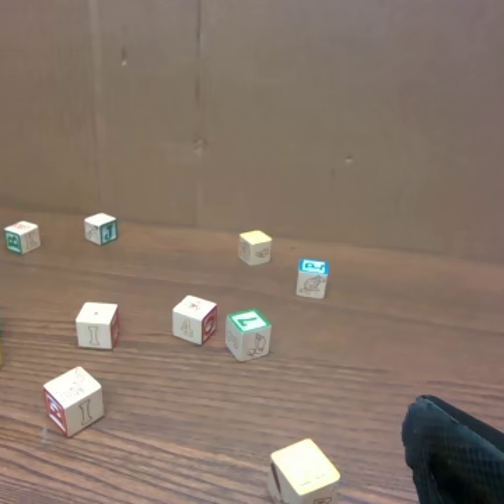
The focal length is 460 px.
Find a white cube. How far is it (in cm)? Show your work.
Position in the image: (74, 403)
Opposite edges: (49, 416), (98, 384)
Span in the image = √((98 - 49)² + (416 - 384)²) = 59 px
True span ≈ 4.1 cm
Depth = focal length × true span / span in the image = 460 × 4.1 / 59 = 32.0 cm
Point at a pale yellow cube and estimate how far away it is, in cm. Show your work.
Position in the image: (301, 478)
Opposite edges: (270, 471), (336, 471)
Span in the image = 336 - 270 = 66 px
True span ≈ 3.7 cm
Depth = focal length × true span / span in the image = 460 × 3.7 / 66 = 25.8 cm
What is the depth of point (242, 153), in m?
0.59
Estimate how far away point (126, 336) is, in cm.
41.8
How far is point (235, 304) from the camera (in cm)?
46.7
